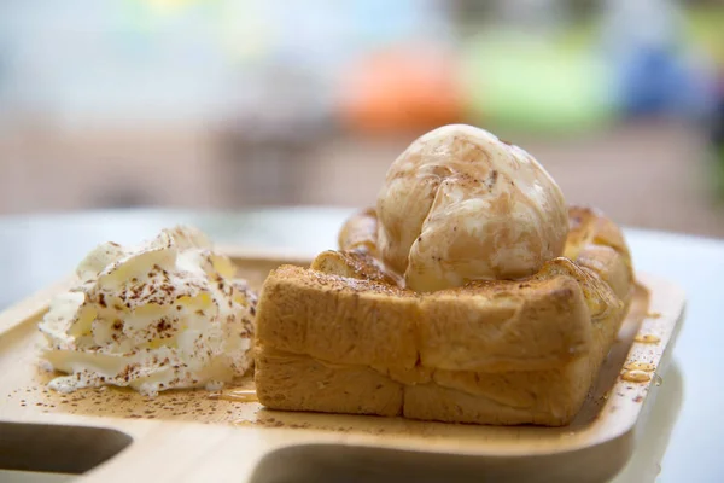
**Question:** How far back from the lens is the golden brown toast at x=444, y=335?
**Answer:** 46.8 centimeters

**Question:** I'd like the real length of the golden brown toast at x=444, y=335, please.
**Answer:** 12.0 centimeters

